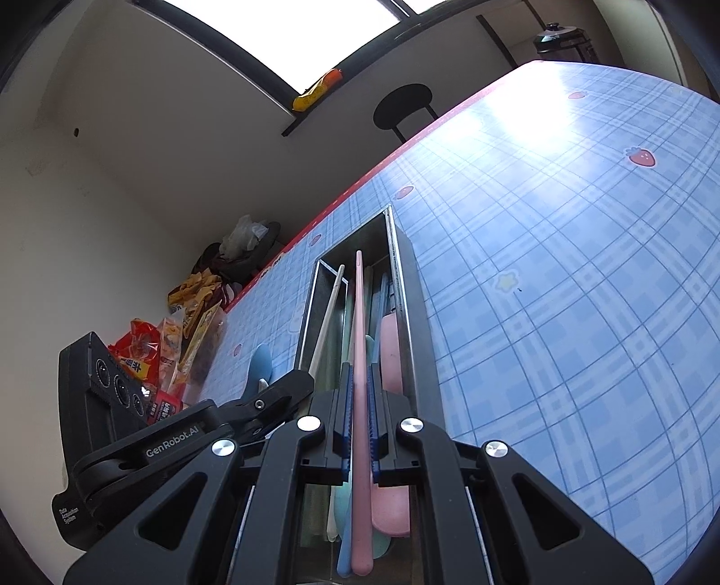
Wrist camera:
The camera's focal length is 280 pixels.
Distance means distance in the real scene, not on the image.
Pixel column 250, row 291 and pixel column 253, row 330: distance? around 18 centimetres
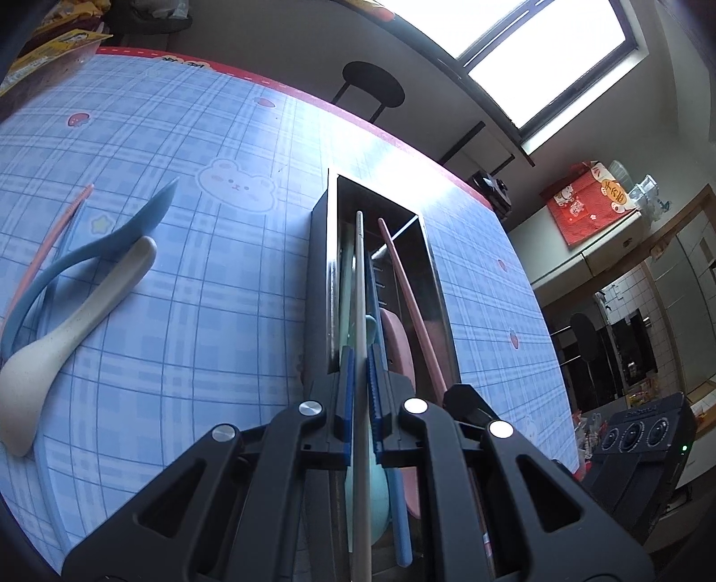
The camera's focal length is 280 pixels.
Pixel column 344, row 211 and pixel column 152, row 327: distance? around 16 centimetres
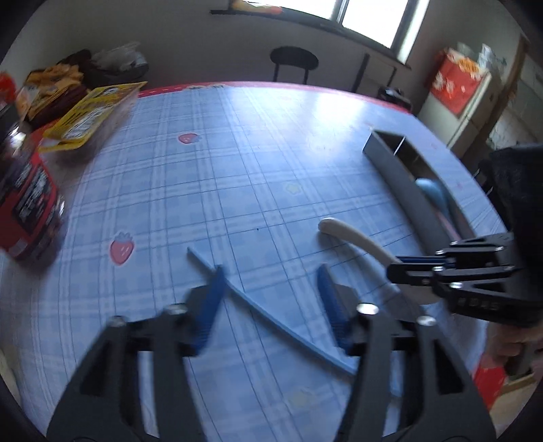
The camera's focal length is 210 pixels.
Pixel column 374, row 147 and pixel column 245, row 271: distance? around 25 centimetres
